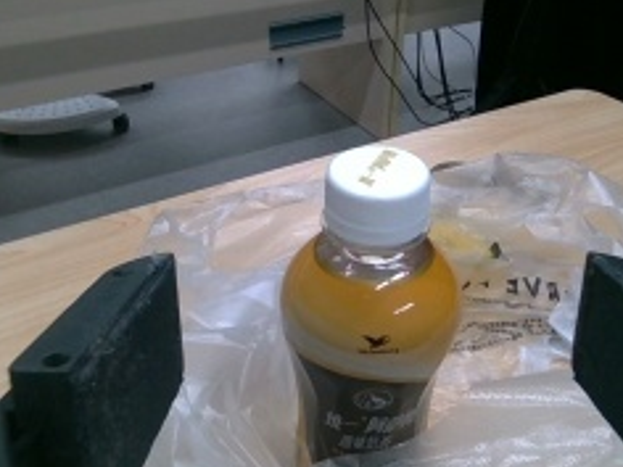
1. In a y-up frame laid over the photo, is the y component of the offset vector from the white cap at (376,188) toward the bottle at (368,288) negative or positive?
negative
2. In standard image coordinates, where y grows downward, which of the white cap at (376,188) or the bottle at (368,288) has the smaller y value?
the white cap
